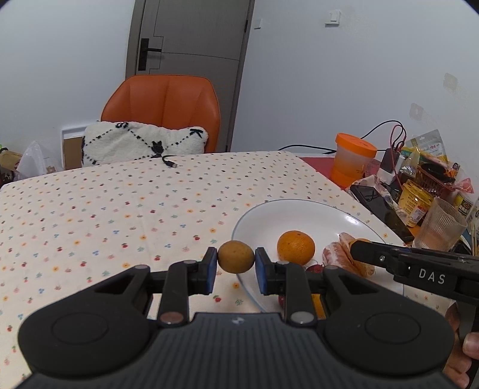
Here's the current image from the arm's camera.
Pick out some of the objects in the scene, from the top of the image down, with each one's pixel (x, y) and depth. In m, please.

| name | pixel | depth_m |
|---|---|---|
| orange leather chair | [170, 102] | 0.802 |
| plastic jar | [353, 154] | 0.427 |
| black smartphone | [368, 197] | 0.403 |
| yellow can | [415, 201] | 0.343 |
| white plate | [262, 225] | 0.267 |

